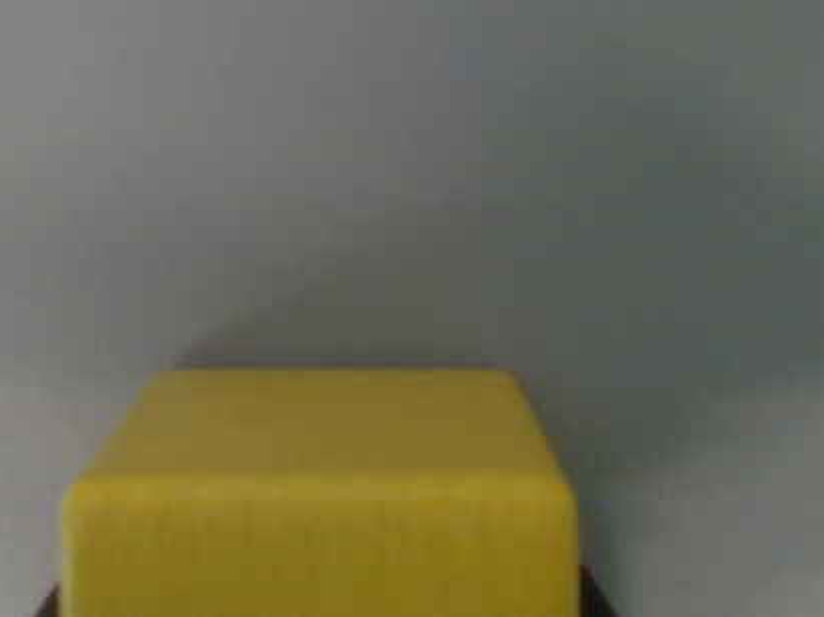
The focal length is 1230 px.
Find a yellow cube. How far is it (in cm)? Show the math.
Pixel: (264, 515)
Opposite edges: (63, 515), (575, 515)
Apparent size = 575 - 63 = 512 px
Actual size ~ 4.1 cm
Depth = focal length * actual size / apparent size = 1230 * 4.1 / 512 = 9.8 cm
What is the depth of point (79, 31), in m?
0.14
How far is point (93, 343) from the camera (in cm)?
14.7
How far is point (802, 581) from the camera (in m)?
0.15
